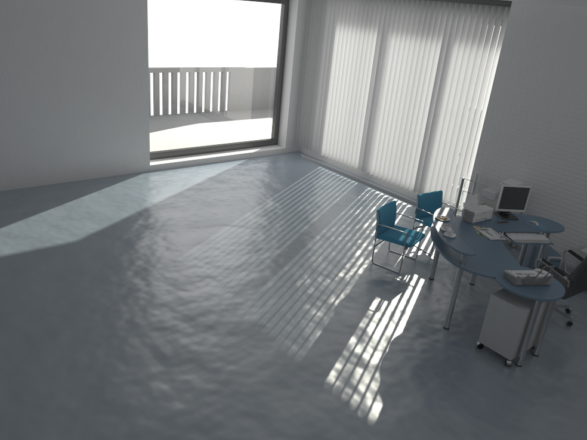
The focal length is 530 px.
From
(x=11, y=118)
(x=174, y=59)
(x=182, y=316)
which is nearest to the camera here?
(x=182, y=316)

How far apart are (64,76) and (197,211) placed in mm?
2752

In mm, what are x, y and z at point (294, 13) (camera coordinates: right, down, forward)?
(17, -3895, 9986)

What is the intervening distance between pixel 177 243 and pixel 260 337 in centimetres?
217

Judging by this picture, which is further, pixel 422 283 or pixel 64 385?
pixel 422 283

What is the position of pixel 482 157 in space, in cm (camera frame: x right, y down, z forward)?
(276, -92, 772)

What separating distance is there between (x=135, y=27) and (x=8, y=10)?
1.77 m

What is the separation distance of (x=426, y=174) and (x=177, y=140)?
4.46 meters

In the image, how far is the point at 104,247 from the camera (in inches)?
251

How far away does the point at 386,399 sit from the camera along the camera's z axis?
4.37 meters

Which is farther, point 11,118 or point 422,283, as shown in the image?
point 11,118

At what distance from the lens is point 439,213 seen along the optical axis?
5.96 meters

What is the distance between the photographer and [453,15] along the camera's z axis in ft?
25.3

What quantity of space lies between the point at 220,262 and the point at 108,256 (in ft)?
4.27

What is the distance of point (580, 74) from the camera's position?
651 centimetres

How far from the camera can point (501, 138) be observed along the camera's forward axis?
7439 millimetres

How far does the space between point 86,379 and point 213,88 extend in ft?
21.7

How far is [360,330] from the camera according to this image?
5.27 meters

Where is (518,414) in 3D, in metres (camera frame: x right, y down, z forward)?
(1.86, 1.60, 4.36)

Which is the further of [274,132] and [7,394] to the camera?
[274,132]

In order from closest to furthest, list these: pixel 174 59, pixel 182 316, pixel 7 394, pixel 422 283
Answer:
pixel 7 394 < pixel 182 316 < pixel 422 283 < pixel 174 59

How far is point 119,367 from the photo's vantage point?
4.44m

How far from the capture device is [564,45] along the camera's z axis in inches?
259
